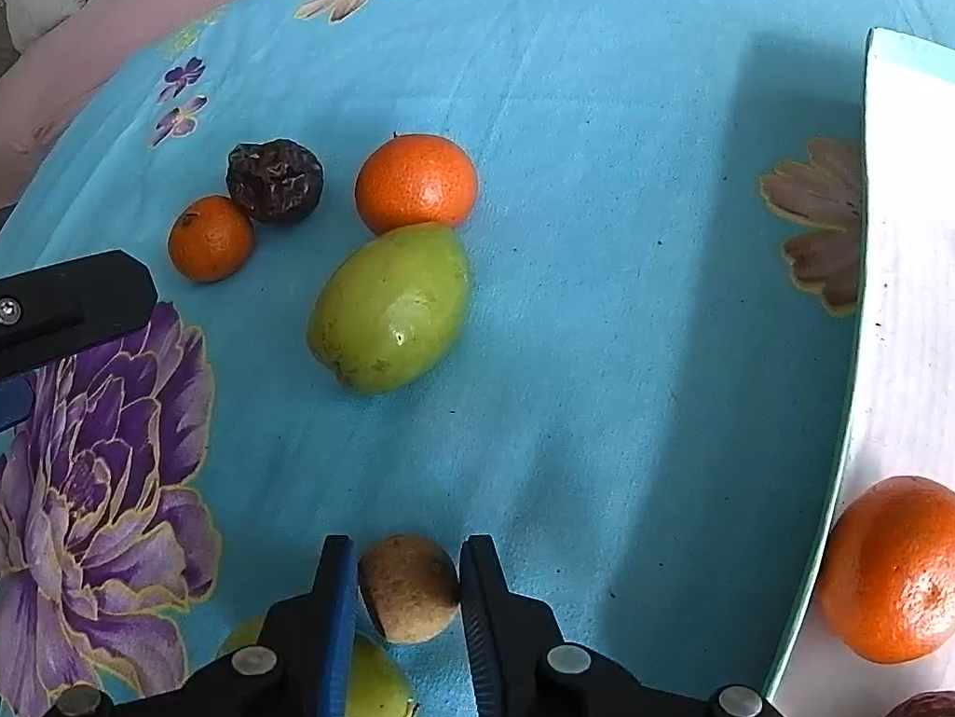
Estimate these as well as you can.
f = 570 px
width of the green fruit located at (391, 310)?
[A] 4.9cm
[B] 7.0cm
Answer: A
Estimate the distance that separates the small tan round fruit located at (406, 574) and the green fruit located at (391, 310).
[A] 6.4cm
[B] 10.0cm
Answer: A
